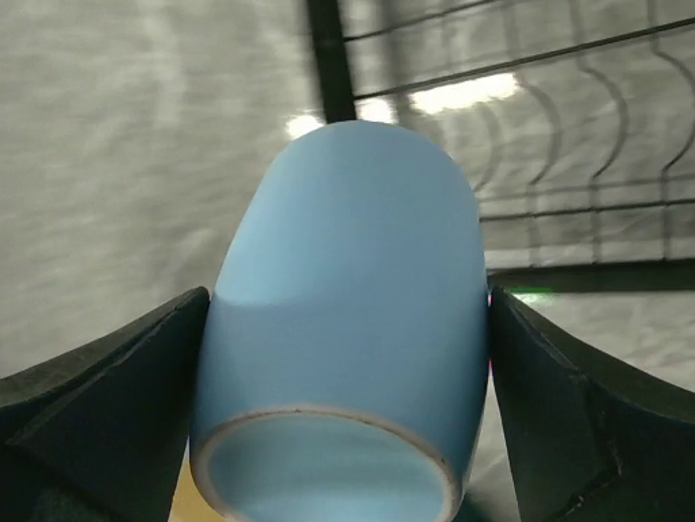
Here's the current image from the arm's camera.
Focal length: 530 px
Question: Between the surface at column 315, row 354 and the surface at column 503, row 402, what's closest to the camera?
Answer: The nearer one is the surface at column 315, row 354.

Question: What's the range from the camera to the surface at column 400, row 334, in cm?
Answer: Roughly 11.2 centimeters.

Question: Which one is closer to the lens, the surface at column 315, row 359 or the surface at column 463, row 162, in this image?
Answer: Closer: the surface at column 315, row 359

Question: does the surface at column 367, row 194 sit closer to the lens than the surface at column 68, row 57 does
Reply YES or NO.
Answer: YES.

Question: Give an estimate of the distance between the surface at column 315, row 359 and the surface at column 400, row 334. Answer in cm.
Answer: approx 1.9 centimeters

